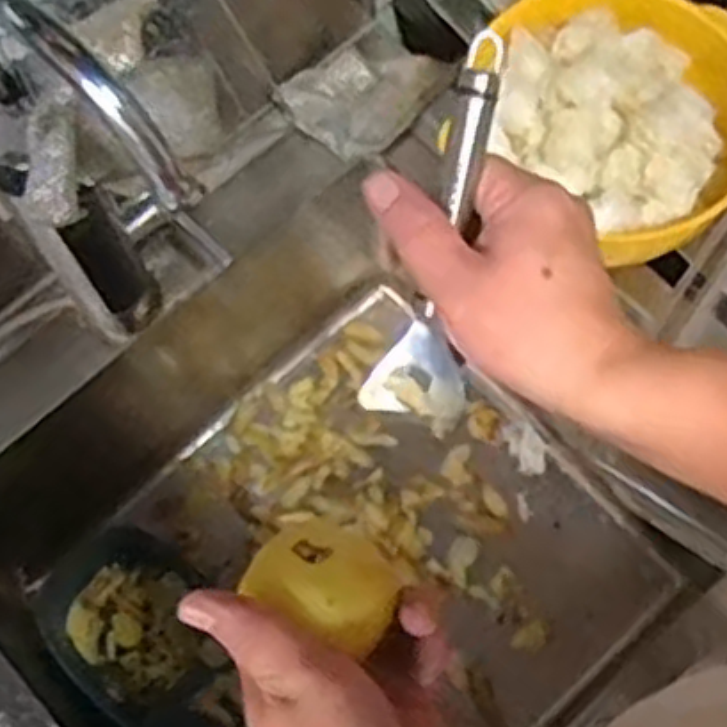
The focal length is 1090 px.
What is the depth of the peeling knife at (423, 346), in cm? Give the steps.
Edges: (504, 40), (386, 413)
True size across the view ≈ 17.9 cm
Size in the image = sqrt((504 - 386)^2 + (413 - 40)^2) = 391 px
Distance from the camera = focal length * true size / size in the image = 1090 * 17.9 / 391 = 49.9 cm
